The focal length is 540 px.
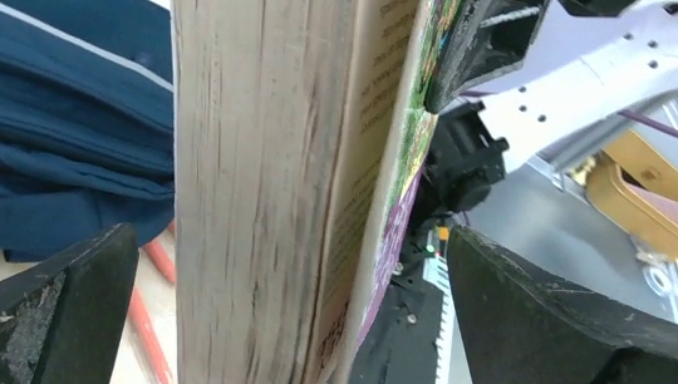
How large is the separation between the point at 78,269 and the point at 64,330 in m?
0.01

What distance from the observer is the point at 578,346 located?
86 mm

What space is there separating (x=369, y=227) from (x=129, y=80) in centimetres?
32.8

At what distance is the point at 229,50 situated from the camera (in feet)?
0.31

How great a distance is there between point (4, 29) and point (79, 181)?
0.12m

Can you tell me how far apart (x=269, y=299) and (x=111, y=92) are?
0.990ft

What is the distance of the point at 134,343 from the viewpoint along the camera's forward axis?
15.48 inches

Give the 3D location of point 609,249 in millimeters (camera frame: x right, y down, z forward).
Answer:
(400, 84, 848)

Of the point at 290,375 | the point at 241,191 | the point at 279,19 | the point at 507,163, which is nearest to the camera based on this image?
the point at 279,19

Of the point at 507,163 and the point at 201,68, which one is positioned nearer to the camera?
the point at 201,68

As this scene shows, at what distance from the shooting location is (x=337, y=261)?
116mm

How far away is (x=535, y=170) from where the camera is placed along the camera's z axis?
86.8 cm

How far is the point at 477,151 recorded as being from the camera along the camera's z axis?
0.51m

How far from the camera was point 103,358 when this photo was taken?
0.400ft

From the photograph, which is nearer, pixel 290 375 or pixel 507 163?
pixel 290 375

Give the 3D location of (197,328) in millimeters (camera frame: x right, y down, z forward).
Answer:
(-37, 36, 141)

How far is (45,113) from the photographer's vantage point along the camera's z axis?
349 mm

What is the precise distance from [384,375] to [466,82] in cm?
35.2

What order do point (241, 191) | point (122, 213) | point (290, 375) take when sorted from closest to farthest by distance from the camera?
1. point (241, 191)
2. point (290, 375)
3. point (122, 213)

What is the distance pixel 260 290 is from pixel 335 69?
0.184 feet

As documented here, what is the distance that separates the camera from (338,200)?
0.10 metres

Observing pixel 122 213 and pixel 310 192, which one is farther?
pixel 122 213

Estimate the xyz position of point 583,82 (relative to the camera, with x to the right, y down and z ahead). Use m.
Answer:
(0.219, -0.100, 0.507)
